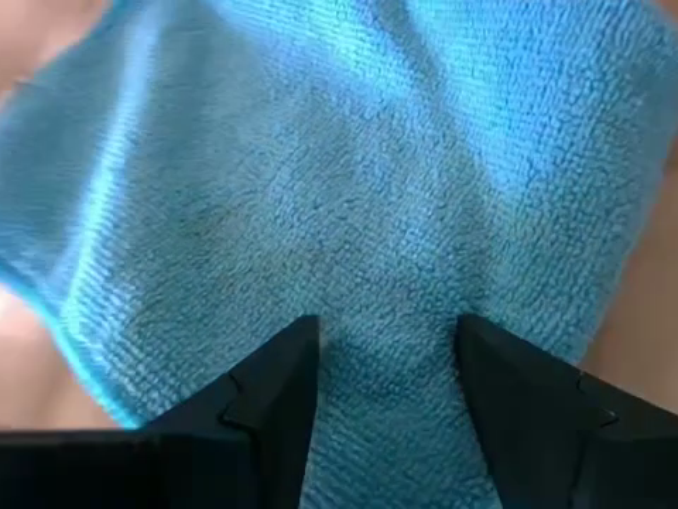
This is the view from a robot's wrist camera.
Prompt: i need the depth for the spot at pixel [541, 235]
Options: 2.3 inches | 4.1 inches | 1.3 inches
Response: 4.1 inches

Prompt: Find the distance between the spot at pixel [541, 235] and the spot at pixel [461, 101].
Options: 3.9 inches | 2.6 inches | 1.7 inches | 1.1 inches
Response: 1.7 inches

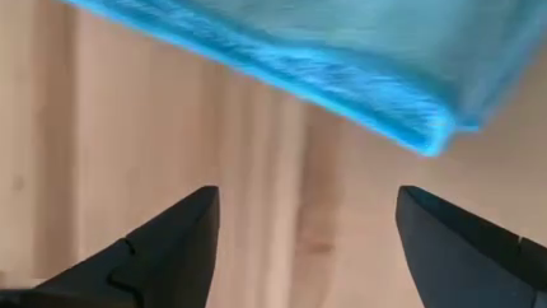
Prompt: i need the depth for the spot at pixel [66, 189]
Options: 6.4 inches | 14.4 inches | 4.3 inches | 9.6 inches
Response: 6.4 inches

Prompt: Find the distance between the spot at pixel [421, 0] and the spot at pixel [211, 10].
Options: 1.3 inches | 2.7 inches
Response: 2.7 inches

